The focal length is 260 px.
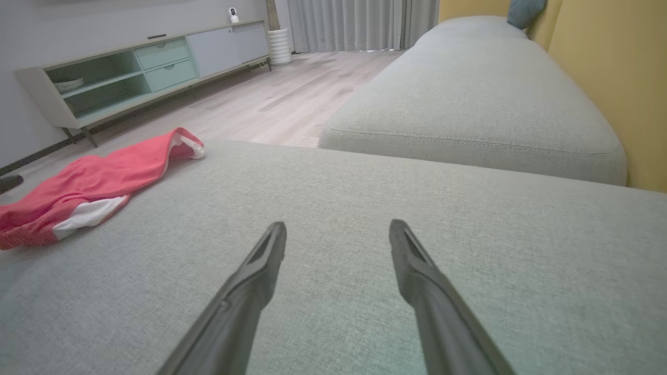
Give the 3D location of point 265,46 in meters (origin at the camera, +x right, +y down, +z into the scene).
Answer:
(-0.738, -1.757, 2.743)

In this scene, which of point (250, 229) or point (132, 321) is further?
point (250, 229)

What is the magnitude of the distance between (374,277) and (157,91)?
7.701 ft

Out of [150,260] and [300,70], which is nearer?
[150,260]

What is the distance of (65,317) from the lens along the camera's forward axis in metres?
0.196

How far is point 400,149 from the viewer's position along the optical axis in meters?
0.487

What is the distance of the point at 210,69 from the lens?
222.3 cm

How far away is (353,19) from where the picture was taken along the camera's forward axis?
3212 millimetres

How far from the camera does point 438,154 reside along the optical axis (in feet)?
1.512

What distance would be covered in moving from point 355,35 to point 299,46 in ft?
2.918

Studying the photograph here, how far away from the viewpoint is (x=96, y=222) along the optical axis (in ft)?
0.935

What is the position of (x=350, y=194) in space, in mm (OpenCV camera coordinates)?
(18, -15, 274)

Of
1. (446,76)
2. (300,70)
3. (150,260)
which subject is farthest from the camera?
(300,70)

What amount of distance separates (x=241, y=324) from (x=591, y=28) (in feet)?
3.508

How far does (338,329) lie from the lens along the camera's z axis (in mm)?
159

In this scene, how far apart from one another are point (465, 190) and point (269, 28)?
3.568 m

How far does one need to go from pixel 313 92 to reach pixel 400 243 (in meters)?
2.142

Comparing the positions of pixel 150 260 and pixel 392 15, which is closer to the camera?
pixel 150 260

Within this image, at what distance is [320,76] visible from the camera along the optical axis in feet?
7.992

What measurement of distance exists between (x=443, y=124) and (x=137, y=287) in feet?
1.634

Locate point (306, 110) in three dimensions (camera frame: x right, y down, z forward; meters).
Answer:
(-0.184, -0.654, 1.704)

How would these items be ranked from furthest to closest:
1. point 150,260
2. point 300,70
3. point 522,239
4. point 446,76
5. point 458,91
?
point 300,70 > point 446,76 > point 458,91 > point 150,260 > point 522,239

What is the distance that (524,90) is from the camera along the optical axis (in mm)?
525
